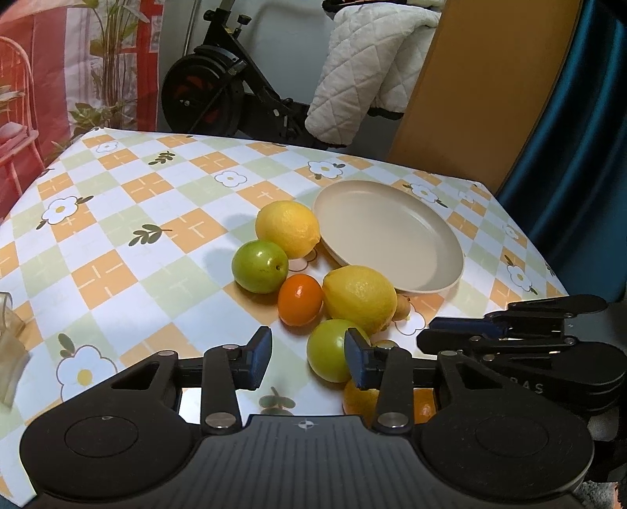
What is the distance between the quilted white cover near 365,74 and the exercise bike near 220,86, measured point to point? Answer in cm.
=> 62.8 cm
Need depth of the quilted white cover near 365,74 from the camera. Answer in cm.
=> The camera is 66.9 cm from the quilted white cover near 365,74.
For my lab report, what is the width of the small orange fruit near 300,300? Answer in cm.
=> I'd put it at 3.6 cm.
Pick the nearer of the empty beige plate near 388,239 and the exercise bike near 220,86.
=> The nearer one is the empty beige plate.
